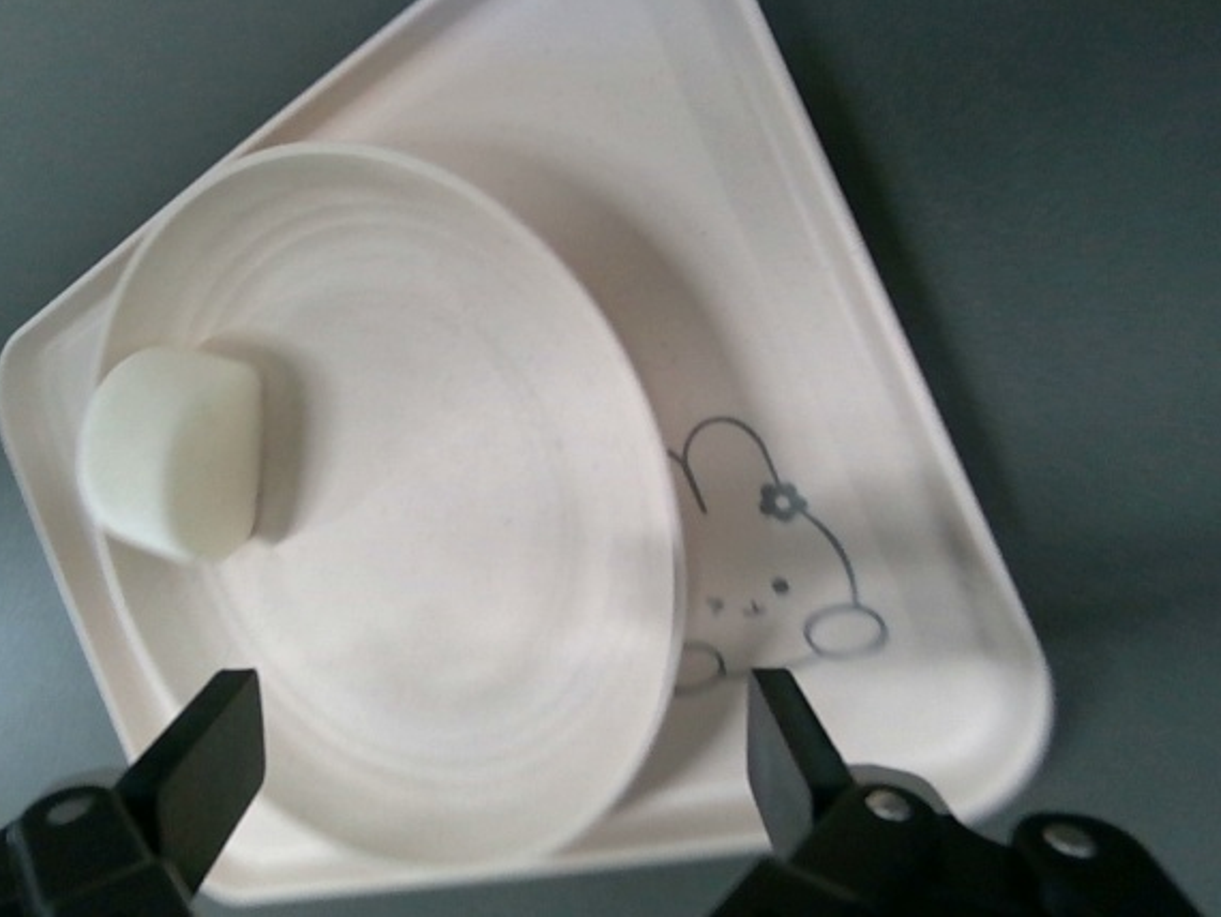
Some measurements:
Is the small off-white pillow-like bun thinner than 7 centimeters across?
Answer: yes
Which way, right or left, should the small off-white pillow-like bun be shifted to be centred horizontally in the image?
Answer: right
Taking the small off-white pillow-like bun as the fixed target, in which direction, right or left, must the tray at 592,71 travel within the frame?
Answer: left
Taking the plate at 455,590 as the reference point, is the small off-white pillow-like bun to the right or to the left in the picture?
Answer: left
In the image, going from the tray at 592,71 to the plate at 455,590, is the direction up or down?
Answer: down
In the wrist camera image, which vertical direction is the tray at 592,71 from the small off-white pillow-like bun? Reply with down or up.
Answer: up
